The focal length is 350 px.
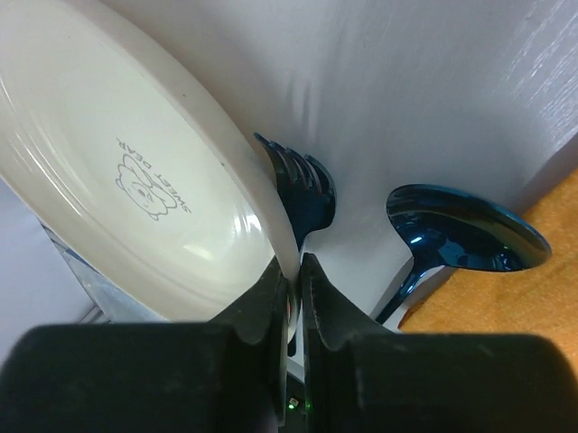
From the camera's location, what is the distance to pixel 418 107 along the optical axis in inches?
3.39

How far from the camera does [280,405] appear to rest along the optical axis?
0.065 m

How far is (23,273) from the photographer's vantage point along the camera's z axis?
38.8 cm

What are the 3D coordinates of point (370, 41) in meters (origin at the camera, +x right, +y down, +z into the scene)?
(0.018, -0.041, 0.081)

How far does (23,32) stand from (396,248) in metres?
0.156

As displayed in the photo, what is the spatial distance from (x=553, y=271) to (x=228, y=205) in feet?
0.374

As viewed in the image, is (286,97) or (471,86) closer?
(471,86)

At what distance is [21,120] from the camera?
0.173 meters

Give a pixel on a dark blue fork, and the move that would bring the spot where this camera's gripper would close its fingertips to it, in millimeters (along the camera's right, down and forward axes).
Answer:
(303, 186), offset (2, -29, -32)

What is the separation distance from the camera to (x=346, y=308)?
0.088 meters

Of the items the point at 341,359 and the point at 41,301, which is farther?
the point at 41,301

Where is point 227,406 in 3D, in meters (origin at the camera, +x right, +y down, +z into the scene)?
(-0.006, 0.018, 0.034)

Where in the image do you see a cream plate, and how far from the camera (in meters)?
(117, 171), 0.175 meters

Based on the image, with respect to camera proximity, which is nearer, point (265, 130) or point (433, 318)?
point (265, 130)

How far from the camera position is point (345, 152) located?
4.23 inches

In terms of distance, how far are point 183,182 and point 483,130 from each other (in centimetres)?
11.6

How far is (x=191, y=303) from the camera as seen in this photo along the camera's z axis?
215mm

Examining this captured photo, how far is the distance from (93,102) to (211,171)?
58mm

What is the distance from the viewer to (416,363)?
1.24 inches
